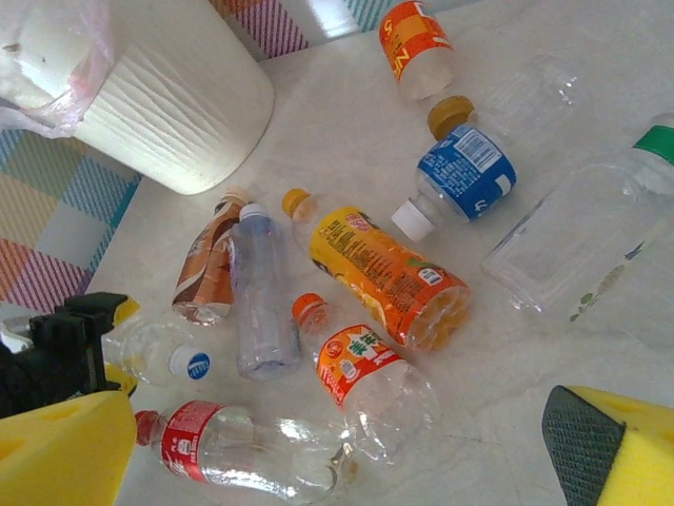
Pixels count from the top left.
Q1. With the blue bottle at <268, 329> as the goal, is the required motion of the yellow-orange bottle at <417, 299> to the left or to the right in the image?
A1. left

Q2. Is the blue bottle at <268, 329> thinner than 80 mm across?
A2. Yep.

